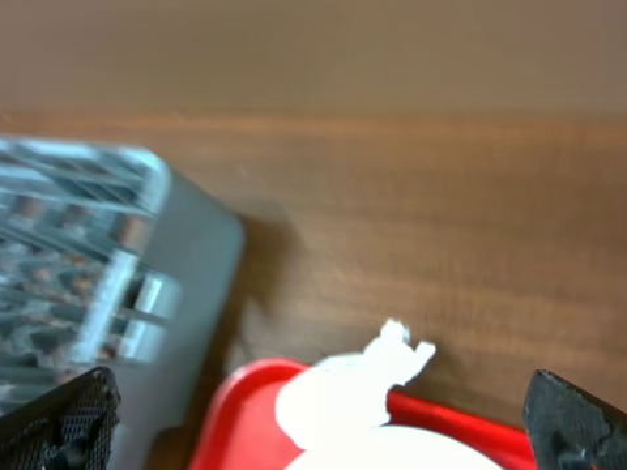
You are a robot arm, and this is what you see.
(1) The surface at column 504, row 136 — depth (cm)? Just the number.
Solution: 31.8
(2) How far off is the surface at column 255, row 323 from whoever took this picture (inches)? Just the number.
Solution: 12.7
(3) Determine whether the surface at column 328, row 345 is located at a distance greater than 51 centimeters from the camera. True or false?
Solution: False.
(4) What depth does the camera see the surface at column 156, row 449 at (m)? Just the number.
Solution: 0.293
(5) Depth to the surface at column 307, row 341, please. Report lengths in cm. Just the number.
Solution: 30.4
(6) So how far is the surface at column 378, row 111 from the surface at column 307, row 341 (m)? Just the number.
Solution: 0.198
